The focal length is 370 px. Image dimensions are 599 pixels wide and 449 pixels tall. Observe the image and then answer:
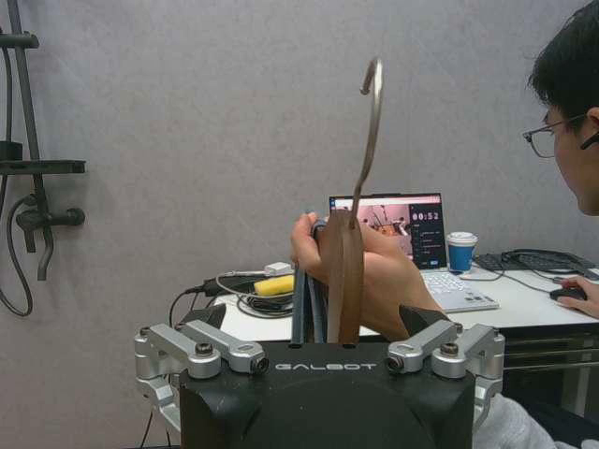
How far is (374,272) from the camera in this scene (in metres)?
0.298

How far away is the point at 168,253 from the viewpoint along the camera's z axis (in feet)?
4.081

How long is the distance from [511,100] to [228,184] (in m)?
0.976

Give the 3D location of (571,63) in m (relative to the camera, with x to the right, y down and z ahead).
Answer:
(0.324, -0.193, 0.429)

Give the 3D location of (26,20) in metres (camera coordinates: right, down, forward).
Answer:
(-0.807, -0.624, 1.100)

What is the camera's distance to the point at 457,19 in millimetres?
1158

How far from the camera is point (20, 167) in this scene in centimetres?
106.2

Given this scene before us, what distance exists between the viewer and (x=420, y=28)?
1158 millimetres

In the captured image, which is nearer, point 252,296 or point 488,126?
point 252,296

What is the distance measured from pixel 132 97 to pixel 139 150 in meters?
0.163

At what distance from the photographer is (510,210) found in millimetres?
1279

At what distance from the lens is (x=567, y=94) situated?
0.444 metres

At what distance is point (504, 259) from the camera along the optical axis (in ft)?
3.994

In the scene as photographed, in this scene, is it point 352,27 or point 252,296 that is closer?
point 252,296

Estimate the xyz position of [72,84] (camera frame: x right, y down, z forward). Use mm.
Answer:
(-694, -445, 1136)

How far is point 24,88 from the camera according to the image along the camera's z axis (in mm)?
1080

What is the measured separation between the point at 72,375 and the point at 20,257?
45.4 cm

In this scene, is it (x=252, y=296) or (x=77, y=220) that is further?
(x=77, y=220)

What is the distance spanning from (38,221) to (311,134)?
876 millimetres

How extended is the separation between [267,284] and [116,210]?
0.613 metres

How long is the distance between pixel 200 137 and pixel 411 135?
0.689 meters
